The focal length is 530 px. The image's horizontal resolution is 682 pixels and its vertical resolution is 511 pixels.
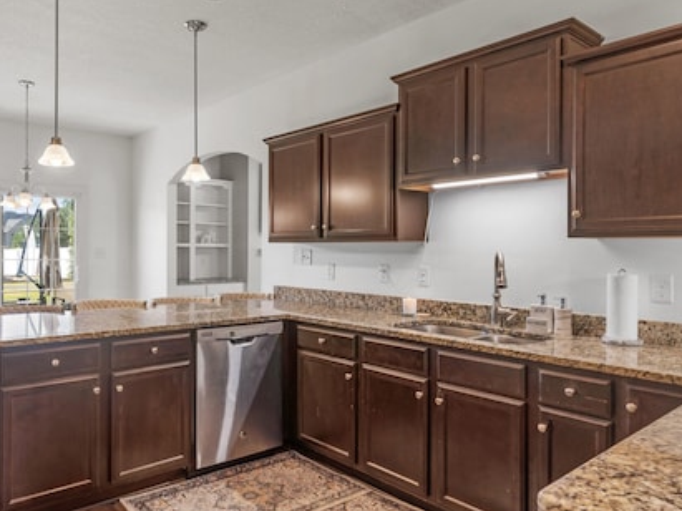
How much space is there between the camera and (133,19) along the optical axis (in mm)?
3376

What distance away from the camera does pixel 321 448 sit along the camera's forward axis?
332cm

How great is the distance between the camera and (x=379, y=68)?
391 cm

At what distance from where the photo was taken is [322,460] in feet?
11.0

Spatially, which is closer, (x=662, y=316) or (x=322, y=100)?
(x=662, y=316)

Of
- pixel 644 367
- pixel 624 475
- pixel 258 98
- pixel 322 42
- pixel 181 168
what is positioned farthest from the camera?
pixel 181 168

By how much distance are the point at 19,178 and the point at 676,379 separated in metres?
6.39

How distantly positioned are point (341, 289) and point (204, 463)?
5.42ft

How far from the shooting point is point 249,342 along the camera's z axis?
10.8 feet

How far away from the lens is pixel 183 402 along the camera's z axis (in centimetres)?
297

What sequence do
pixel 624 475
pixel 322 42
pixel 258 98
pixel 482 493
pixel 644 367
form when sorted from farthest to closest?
1. pixel 258 98
2. pixel 322 42
3. pixel 482 493
4. pixel 644 367
5. pixel 624 475

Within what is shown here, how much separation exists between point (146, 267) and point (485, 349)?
509 centimetres

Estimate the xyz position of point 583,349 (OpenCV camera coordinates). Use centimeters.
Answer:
(102, 40, 248)

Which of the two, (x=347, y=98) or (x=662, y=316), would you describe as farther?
(x=347, y=98)

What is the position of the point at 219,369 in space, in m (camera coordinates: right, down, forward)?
(-0.73, 0.68, 3.14)

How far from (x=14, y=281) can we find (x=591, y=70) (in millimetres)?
6068

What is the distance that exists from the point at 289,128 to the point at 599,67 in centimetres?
260

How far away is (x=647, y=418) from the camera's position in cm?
210

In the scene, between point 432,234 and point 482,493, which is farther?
point 432,234

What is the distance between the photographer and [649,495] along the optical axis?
1.03m

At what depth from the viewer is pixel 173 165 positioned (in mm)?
6073

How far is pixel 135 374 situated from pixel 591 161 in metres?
2.45

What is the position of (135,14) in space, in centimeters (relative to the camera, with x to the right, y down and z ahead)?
(-134, -157, 331)
